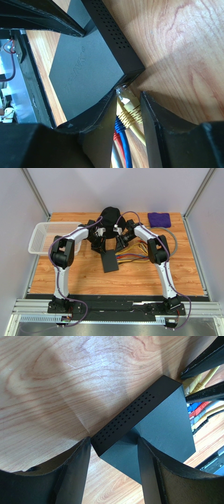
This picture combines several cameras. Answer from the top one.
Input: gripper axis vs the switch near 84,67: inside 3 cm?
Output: No.
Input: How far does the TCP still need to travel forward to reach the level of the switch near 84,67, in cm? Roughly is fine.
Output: 3 cm.
